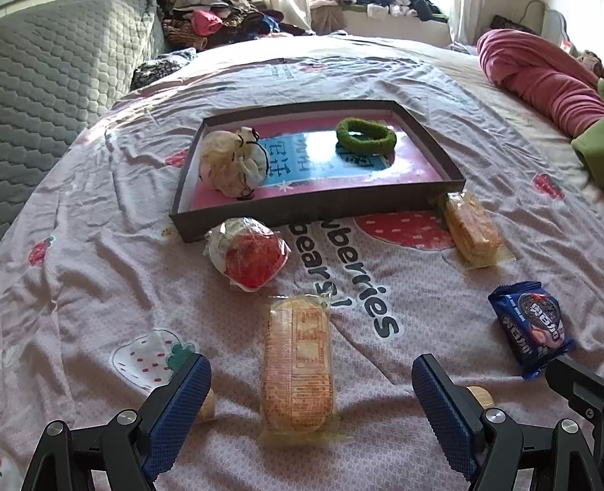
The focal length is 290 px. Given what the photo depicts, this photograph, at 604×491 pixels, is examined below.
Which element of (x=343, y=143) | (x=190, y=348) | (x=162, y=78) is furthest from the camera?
(x=162, y=78)

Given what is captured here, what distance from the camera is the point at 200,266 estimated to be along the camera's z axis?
24.8 cm

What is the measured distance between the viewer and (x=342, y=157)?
348 mm

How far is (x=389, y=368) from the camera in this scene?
0.167m

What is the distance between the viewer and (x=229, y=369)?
6.93 inches

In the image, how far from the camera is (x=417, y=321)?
0.192 metres

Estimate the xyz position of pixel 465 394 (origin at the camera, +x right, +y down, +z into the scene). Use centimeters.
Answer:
(5.5, 4.9, 7.5)

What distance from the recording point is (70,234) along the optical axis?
295 mm

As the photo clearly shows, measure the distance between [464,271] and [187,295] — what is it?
0.781ft

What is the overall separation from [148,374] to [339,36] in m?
1.606

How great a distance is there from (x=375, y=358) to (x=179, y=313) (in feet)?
0.507

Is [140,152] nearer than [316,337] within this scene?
No

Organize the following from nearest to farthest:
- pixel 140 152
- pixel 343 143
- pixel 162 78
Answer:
1. pixel 343 143
2. pixel 140 152
3. pixel 162 78

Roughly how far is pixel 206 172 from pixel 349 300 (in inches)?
7.99

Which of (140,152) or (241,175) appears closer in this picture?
(241,175)

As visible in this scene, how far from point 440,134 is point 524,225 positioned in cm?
19.9

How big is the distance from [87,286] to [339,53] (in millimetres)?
1027

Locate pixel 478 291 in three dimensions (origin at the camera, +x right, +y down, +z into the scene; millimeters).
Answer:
(145, 34, 201)

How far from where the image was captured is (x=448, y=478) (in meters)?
0.108

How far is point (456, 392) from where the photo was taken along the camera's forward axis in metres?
0.078

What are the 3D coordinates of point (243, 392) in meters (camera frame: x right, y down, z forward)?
(-0.039, 0.094, 0.165)

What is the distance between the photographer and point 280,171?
1.096 ft

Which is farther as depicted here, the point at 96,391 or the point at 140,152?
the point at 140,152
